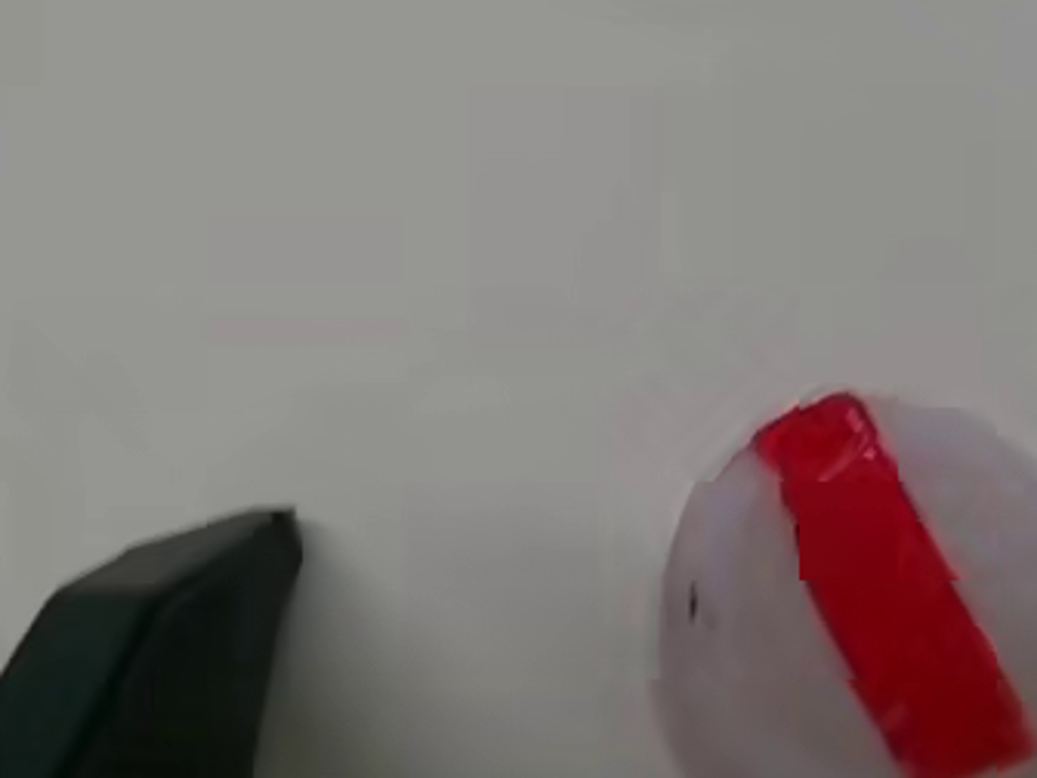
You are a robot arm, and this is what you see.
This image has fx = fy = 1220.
- the red strip camera depth (millimetres): 85
- length of the red strip (millimetres): 31
